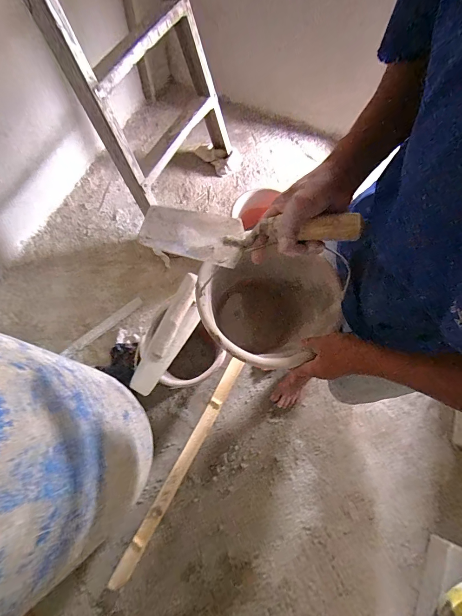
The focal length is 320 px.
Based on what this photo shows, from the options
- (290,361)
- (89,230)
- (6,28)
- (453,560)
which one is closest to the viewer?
(290,361)

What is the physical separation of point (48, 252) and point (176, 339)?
0.75m

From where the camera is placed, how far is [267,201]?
129.1 centimetres

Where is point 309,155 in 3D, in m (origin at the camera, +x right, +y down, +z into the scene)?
(0.386, -0.747, 1.570)

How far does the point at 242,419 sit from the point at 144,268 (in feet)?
2.33

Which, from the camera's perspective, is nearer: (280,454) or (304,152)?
(280,454)

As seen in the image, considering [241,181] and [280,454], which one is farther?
[241,181]

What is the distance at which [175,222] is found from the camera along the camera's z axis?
45.7cm

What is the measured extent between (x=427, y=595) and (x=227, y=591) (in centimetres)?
58.1

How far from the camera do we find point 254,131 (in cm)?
161.5

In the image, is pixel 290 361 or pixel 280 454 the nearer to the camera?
pixel 290 361

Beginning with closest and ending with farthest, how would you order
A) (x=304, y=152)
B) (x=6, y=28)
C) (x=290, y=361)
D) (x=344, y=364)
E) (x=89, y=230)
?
(x=344, y=364) < (x=290, y=361) < (x=6, y=28) < (x=89, y=230) < (x=304, y=152)

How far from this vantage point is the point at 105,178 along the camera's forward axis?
1.45 m

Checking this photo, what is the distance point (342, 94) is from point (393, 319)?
1754 millimetres

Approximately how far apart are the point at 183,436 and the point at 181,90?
167.4cm

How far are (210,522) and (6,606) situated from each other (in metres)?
0.77

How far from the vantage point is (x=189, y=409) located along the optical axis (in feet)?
3.77

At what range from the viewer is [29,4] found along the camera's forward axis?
2.161ft

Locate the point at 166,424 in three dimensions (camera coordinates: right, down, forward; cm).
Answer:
(-22.8, 41.1, 112.7)

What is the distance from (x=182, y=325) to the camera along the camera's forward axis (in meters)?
1.01

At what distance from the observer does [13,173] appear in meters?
1.14

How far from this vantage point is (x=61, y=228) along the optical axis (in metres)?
1.37

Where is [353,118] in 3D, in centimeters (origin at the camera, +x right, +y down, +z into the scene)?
(63.4, -98.0, 166.0)
